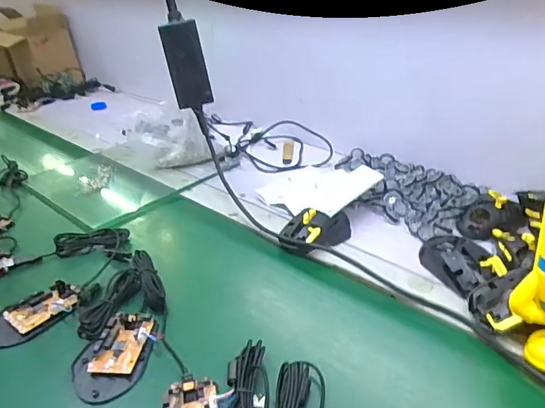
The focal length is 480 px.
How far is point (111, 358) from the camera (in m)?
0.470
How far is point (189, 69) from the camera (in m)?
0.635
